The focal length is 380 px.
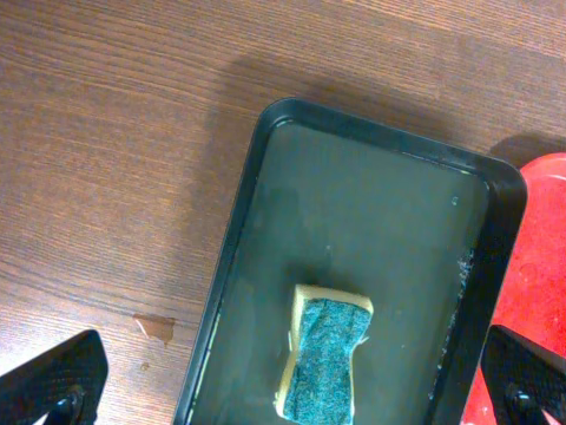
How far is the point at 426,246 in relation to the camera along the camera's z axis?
289 millimetres

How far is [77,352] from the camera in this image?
0.280 ft

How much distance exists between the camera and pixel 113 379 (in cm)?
29.7

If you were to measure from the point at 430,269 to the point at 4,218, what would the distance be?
1.070ft

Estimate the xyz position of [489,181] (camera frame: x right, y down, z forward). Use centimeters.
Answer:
(15.3, -2.3, 27.7)

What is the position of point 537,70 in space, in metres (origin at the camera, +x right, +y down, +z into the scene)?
(0.199, -0.111, 0.290)

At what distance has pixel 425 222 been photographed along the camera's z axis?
288 millimetres

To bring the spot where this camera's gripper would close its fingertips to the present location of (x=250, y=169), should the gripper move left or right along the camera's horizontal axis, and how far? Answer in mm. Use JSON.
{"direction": "left", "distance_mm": 25}

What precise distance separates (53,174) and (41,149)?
0.020 meters

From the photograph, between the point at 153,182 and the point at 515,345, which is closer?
the point at 515,345

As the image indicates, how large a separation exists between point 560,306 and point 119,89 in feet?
1.251

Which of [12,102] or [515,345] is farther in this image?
[12,102]

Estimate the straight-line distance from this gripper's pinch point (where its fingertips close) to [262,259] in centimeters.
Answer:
19.6

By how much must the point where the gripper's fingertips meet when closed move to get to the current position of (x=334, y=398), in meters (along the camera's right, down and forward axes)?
(0.033, 0.095, 0.169)

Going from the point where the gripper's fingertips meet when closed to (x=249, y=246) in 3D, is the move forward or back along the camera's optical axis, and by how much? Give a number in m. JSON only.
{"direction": "forward", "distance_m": 0.194}

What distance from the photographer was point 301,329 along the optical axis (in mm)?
268

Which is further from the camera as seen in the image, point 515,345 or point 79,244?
point 79,244

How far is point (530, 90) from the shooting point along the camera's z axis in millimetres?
290

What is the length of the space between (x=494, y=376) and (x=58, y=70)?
1.088 feet

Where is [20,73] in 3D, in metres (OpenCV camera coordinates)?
(-0.196, -0.104, 0.291)

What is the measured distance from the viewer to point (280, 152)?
0.287 m

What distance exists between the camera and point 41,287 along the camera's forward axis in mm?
295

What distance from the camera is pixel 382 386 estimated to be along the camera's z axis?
0.958 ft

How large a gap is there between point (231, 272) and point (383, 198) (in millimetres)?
127

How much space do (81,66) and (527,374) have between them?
32.7cm
